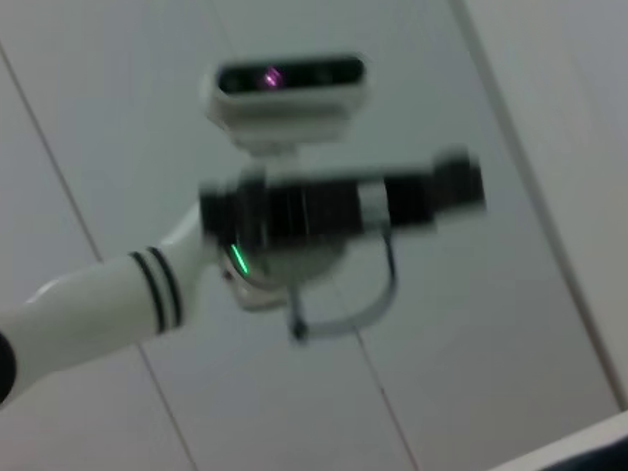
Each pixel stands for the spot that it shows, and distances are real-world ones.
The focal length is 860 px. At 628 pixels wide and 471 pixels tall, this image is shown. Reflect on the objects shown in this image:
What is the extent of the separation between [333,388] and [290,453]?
130 mm

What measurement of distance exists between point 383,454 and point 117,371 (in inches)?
18.08

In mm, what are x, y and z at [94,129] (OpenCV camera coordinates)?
(-332, -161, 1301)

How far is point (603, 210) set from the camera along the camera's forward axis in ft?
3.670

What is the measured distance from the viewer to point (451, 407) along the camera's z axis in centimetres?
143.9

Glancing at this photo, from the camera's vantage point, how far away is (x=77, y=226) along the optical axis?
1315 millimetres

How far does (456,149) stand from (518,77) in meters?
0.182

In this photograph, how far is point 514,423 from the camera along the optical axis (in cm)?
144.3

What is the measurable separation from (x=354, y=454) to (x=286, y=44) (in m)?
0.680

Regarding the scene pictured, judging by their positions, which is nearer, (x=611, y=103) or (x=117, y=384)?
(x=611, y=103)

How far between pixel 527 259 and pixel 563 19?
503 mm

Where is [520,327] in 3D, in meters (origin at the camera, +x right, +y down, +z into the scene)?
(0.333, 0.149, 1.413)

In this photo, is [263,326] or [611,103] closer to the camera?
[611,103]

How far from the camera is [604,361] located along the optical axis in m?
1.416

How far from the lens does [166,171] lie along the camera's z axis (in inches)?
51.78

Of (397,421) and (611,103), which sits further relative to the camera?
(397,421)

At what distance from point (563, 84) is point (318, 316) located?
564 mm

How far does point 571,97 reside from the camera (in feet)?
3.443

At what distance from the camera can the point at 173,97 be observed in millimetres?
1301

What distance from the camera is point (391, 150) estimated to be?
1334 mm

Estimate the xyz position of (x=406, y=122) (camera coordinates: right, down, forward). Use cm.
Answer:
(14.2, -17.5, 132.8)
